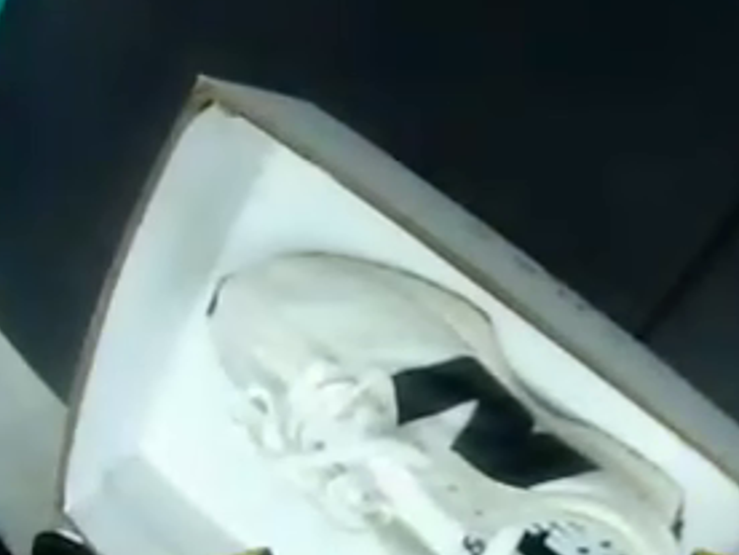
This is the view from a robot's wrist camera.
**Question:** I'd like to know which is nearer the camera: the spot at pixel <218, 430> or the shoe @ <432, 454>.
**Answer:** Comparing how far the spot at pixel <218, 430> and the shoe @ <432, 454> are from the camera, the nearer is the shoe @ <432, 454>.

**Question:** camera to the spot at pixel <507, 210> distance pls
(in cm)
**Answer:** From where the picture was taken, the spot at pixel <507, 210> is about 29.0 cm away.

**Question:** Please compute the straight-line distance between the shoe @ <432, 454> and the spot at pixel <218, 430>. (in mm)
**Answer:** Taking depth into account, the shoe @ <432, 454> and the spot at pixel <218, 430> are 195 mm apart.

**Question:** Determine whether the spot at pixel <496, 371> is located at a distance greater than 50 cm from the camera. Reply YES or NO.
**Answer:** NO.

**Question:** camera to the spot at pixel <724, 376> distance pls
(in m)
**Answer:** The distance from the camera to the spot at pixel <724, 376> is 0.259 m.

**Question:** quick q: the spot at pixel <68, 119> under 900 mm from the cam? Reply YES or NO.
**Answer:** YES.

